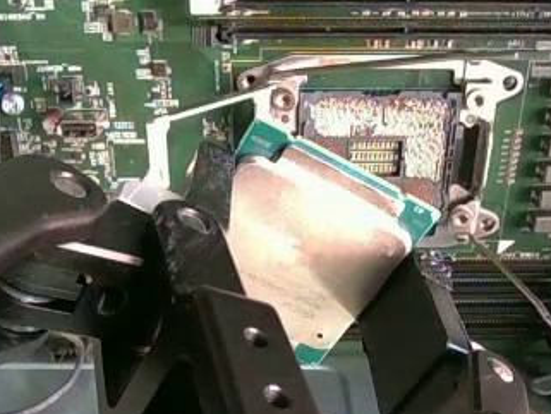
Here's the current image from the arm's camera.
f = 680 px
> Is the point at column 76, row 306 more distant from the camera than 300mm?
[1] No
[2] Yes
1
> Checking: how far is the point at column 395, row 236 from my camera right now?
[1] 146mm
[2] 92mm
1
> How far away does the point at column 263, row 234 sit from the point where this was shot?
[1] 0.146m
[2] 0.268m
1
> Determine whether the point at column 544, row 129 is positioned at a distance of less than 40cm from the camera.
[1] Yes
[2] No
1
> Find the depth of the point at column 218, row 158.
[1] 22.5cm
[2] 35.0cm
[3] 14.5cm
3
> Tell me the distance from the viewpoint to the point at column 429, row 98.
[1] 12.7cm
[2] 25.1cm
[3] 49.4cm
2
